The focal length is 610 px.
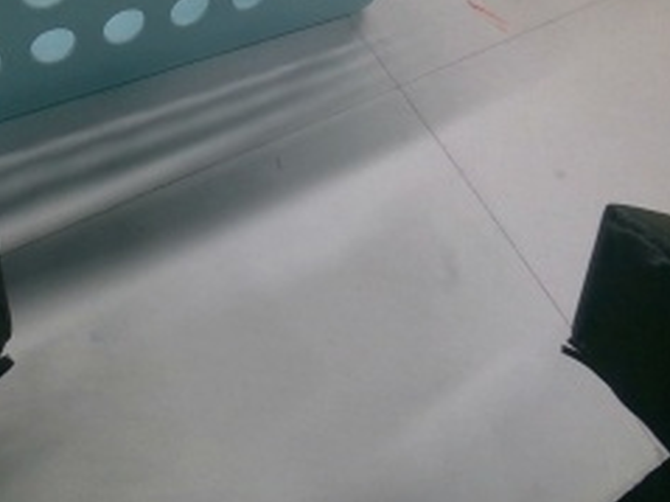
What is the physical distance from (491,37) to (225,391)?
123 mm

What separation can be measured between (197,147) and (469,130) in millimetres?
70

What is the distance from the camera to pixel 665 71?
0.194 m

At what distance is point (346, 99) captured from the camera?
0.153 metres

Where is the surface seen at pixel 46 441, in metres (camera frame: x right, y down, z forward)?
(-0.052, 0.035, 0.103)

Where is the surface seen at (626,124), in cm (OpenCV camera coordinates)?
(7.8, -3.4, 18.0)

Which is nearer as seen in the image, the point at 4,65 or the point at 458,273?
the point at 4,65

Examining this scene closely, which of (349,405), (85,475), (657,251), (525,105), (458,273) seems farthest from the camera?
(525,105)

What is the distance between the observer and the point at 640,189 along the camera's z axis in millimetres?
172

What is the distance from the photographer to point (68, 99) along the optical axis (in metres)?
0.130

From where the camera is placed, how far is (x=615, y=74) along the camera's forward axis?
187 millimetres

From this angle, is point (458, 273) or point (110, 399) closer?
point (110, 399)

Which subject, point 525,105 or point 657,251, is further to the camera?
point 525,105

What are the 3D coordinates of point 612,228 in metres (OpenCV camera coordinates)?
(0.035, -0.003, 0.084)

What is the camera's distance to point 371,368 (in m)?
0.128

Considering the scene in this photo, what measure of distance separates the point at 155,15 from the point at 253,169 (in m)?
0.038

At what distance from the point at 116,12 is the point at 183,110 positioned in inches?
1.13

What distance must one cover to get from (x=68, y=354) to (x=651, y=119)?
0.166 m

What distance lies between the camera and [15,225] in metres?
0.116

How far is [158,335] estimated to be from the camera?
11.6 cm

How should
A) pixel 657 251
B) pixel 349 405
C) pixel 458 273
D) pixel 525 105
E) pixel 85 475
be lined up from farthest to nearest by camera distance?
pixel 525 105 > pixel 458 273 > pixel 349 405 > pixel 85 475 > pixel 657 251

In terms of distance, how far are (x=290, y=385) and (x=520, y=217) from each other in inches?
2.85

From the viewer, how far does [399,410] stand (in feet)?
0.414
